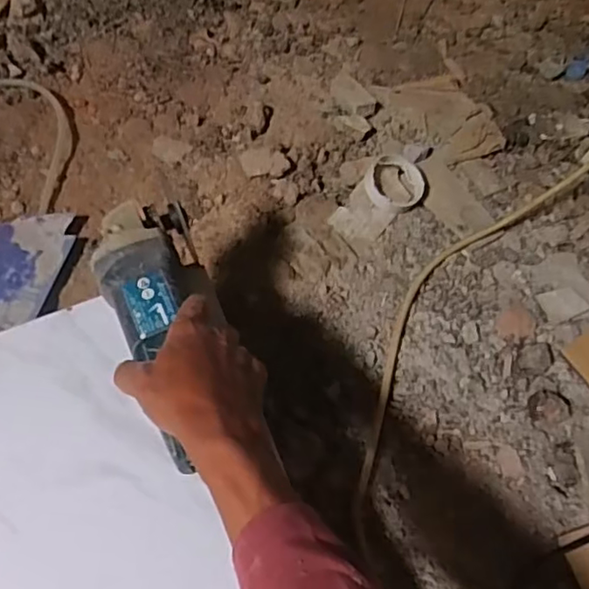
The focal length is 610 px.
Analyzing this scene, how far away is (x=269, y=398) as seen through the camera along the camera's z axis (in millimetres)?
641

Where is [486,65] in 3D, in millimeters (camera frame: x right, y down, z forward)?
(313, -375, 994)

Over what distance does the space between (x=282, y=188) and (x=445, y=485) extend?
0.410 m

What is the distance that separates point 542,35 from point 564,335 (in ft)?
1.976

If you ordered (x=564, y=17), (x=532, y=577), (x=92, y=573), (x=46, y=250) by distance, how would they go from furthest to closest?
1. (x=564, y=17)
2. (x=46, y=250)
3. (x=532, y=577)
4. (x=92, y=573)

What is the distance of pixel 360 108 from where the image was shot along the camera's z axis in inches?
34.46

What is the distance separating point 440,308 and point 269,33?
567mm

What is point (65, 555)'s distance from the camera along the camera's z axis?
475 mm

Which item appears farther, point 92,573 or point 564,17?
point 564,17

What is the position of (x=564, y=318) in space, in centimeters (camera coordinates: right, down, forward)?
(32.2, 2.9, 72.5)

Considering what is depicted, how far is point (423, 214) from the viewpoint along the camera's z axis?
80.0 cm

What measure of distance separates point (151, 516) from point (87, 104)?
634mm

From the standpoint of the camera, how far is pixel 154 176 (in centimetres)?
81.7

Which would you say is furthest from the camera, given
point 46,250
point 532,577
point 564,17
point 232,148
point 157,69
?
point 564,17

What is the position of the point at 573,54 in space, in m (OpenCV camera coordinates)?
(0.463, -0.398, 1.010)

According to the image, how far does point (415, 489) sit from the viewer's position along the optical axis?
23.96 inches

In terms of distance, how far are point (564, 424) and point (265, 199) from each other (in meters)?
0.446

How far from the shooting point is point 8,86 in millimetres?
886

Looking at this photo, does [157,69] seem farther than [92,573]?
Yes

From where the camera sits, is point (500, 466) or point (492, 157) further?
point (492, 157)

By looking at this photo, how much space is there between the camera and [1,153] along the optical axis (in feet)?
2.783

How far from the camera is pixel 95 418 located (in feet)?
1.726

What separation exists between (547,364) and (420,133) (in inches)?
14.99
